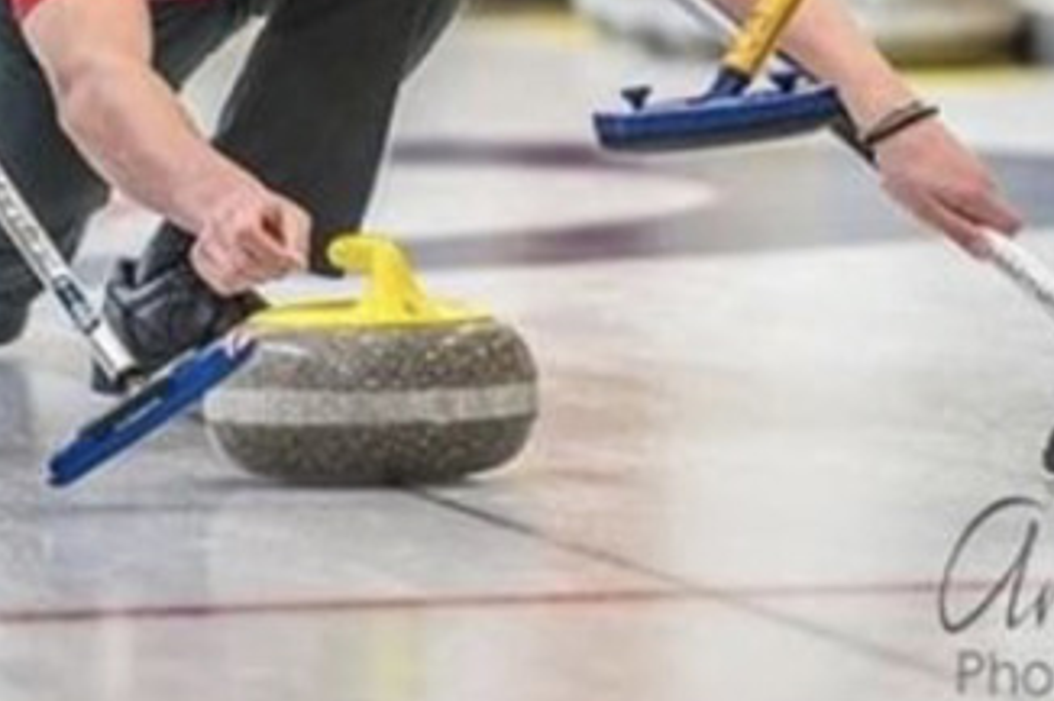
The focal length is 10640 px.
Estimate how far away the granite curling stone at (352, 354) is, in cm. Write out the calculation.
Edges: (205, 397), (541, 397)
Real size ≈ 23.6 cm
Size in the image = 541 - 205 = 336 px
Distance from the camera = focal length × real size / size in the image = 10640 × 23.6 / 336 = 747.3 cm
